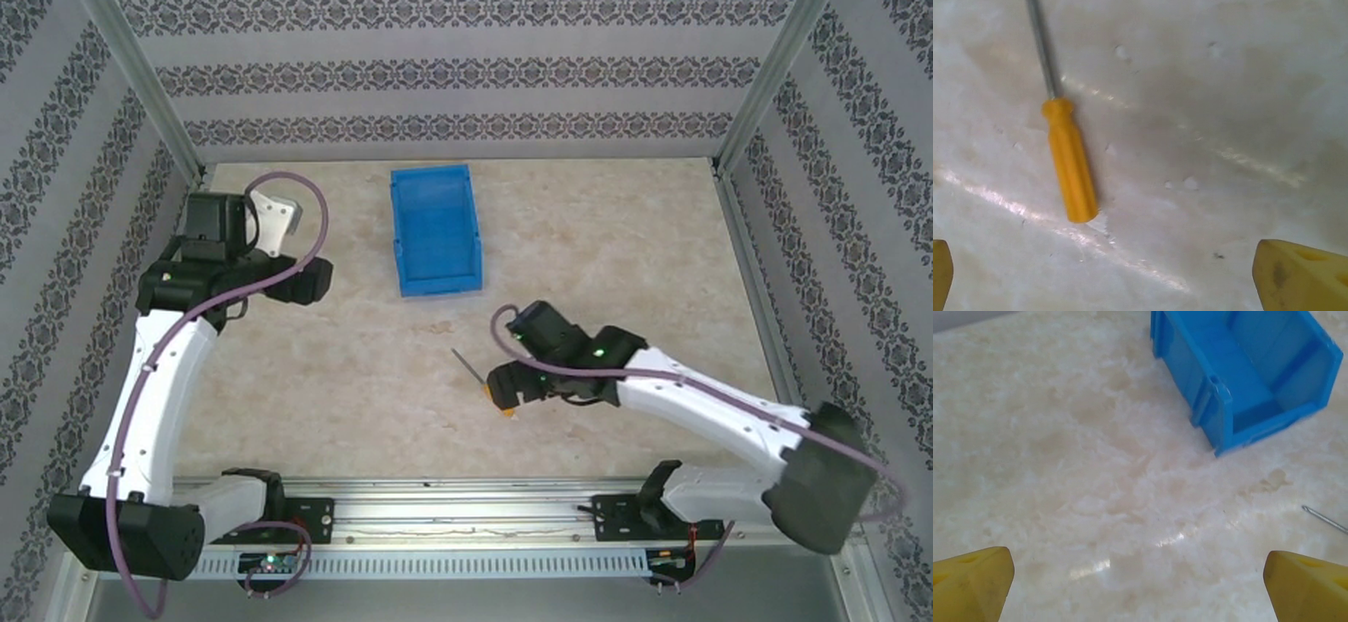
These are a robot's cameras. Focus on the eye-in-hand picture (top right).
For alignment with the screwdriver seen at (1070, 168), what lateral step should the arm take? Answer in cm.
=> 1.7 cm to the left.
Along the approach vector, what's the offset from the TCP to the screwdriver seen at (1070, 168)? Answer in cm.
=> Around 8.3 cm.
